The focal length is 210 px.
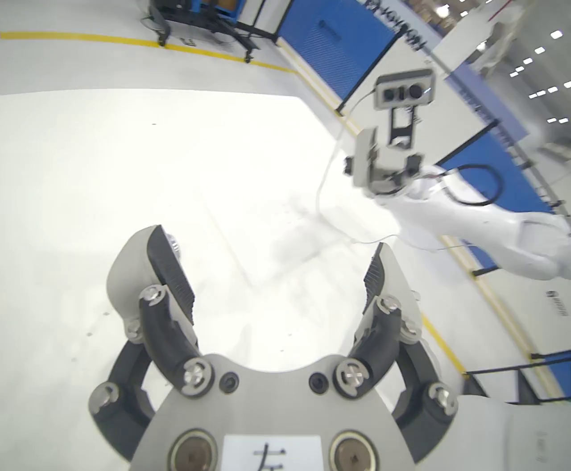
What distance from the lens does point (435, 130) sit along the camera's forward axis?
2345mm

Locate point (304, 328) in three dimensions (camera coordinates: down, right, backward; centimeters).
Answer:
(15.2, 4.6, -34.8)

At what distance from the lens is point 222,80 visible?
1.879 m

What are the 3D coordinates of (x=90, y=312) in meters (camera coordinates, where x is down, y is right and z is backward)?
(0.081, -0.196, -0.213)

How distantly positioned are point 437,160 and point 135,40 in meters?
3.245

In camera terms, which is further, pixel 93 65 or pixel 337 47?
pixel 337 47

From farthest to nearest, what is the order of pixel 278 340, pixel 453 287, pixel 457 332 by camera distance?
1. pixel 453 287
2. pixel 457 332
3. pixel 278 340

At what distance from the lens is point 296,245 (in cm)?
41.5

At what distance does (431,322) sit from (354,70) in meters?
2.916

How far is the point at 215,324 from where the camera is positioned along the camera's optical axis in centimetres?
27.7

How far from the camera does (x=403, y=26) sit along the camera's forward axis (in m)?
2.034

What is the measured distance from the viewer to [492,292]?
9.348 feet

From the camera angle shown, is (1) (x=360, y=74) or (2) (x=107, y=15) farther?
(1) (x=360, y=74)

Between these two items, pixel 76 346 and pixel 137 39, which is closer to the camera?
pixel 76 346

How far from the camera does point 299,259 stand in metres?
0.403

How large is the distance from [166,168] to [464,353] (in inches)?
111.57

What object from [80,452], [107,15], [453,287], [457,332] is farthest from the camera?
[453,287]

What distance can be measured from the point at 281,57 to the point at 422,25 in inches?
68.32

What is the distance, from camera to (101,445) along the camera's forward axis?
0.568ft

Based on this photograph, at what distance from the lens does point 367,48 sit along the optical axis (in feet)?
7.607

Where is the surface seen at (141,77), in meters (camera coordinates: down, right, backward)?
(-1.100, -0.943, -1.398)

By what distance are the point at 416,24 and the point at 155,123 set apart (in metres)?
3.506

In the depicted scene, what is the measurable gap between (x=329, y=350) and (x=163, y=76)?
203.3 cm
